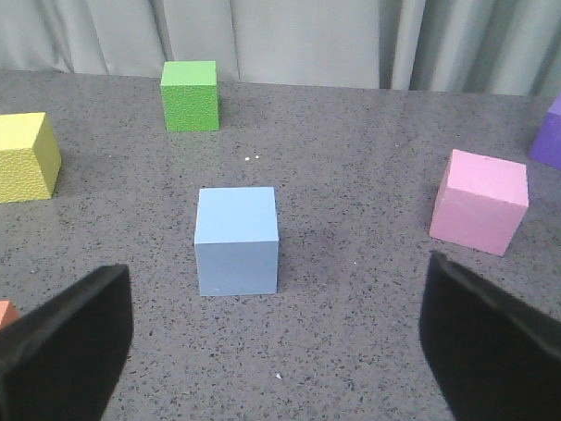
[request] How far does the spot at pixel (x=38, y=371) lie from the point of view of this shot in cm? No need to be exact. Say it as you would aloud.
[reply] seven centimetres
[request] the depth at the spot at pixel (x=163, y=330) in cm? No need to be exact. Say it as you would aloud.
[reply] thirty-four centimetres
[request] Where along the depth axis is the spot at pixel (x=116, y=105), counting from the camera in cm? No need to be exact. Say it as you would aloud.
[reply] fifty-seven centimetres
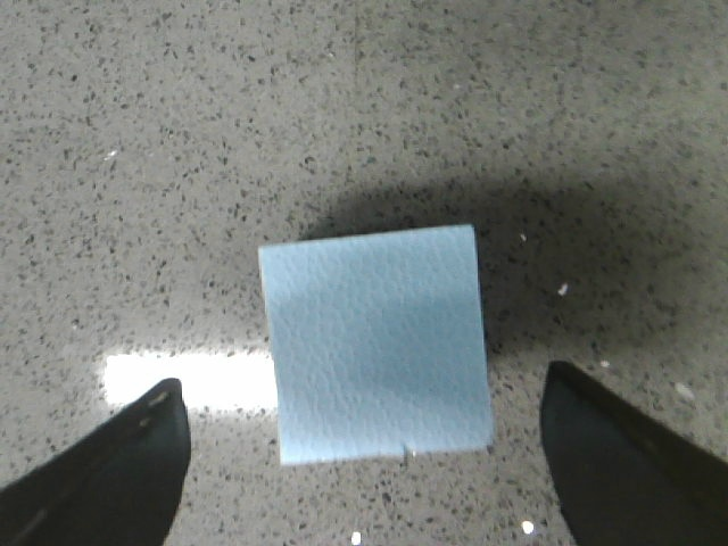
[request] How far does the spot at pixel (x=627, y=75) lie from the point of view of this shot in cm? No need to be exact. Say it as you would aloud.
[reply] twenty-one centimetres
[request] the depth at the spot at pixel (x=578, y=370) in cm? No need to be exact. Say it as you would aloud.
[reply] eleven centimetres
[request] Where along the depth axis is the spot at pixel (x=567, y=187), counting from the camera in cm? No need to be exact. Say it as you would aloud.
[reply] twenty-one centimetres
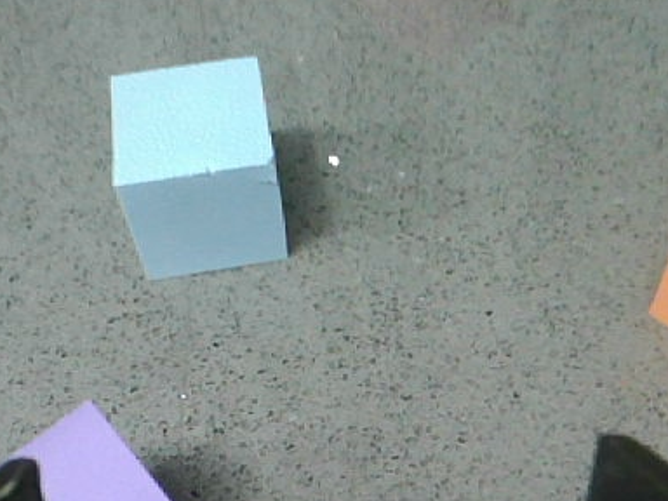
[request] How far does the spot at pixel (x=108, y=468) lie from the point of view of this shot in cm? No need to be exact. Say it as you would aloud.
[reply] twenty-four centimetres
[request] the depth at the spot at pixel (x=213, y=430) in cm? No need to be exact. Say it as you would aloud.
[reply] thirty-one centimetres
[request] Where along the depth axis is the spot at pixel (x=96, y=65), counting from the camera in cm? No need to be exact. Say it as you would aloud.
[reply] forty-four centimetres
